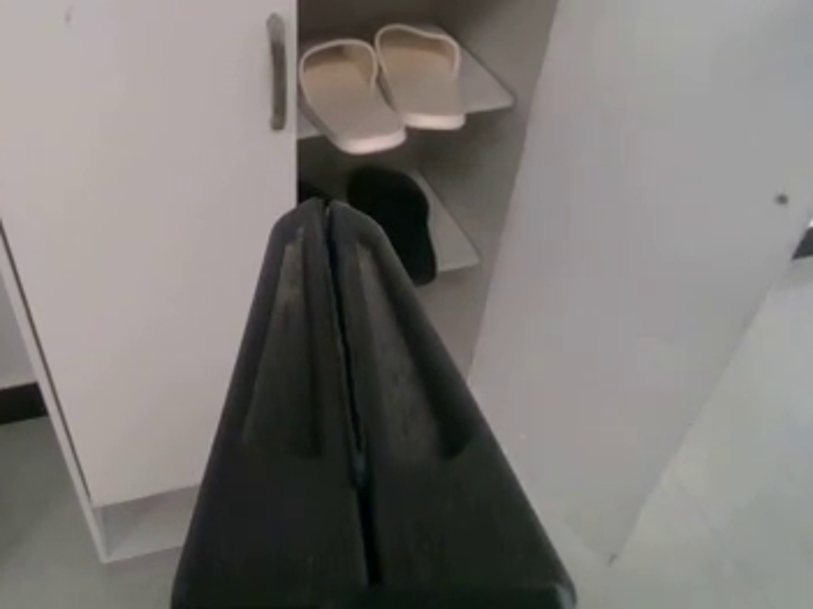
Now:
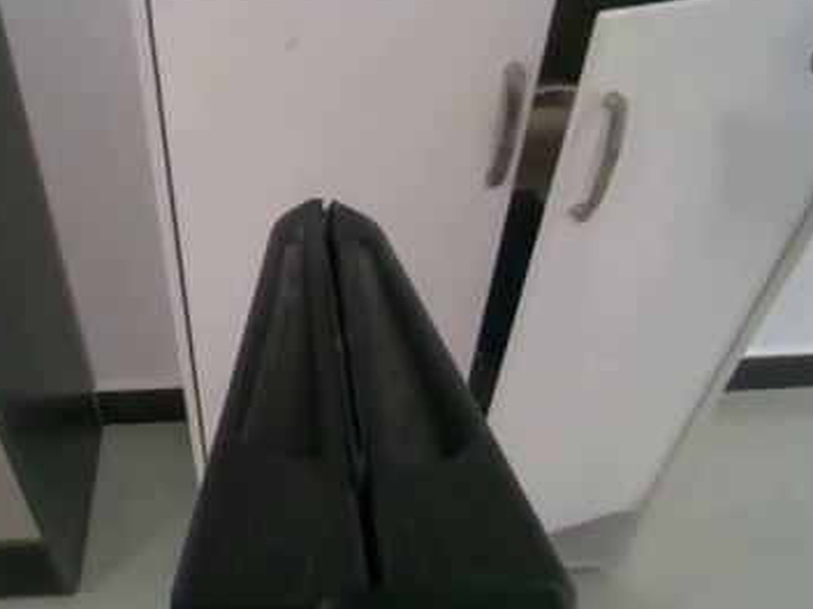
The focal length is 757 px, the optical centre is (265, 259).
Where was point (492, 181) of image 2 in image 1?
[275, 125]
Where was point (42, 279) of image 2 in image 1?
out of view
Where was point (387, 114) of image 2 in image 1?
[171, 73]
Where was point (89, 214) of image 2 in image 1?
out of view
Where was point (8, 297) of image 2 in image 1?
out of view
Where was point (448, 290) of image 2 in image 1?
[259, 233]
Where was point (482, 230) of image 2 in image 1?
[278, 172]
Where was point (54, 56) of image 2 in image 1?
out of view
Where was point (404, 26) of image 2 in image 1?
out of view
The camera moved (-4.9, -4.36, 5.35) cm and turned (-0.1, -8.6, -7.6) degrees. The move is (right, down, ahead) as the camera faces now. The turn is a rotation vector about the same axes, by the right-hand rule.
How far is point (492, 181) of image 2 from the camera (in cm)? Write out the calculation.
Match in image 1: (275, 125)
Lens distortion: small
Corrected for the turn = (275, 125) rotated by (0.1, 8.6, 7.6) degrees = (408, 132)
Parallax in x = 408 - 492 = -84 px
Pixels from centre = 408 - 265 = 143 px
Depth = (focal length * move right - pixels from centre * move ahead) / parallax = (757 * (-4.9) - 143 * 5.35) / (-84) = (-3709.3 - 765.05) / (-84) = -4474.35 / (-84) = 53.3 cm
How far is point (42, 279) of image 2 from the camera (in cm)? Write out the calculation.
Match in image 1: out of view, so can't triangulate
Depth by eye ~ 84.4 cm
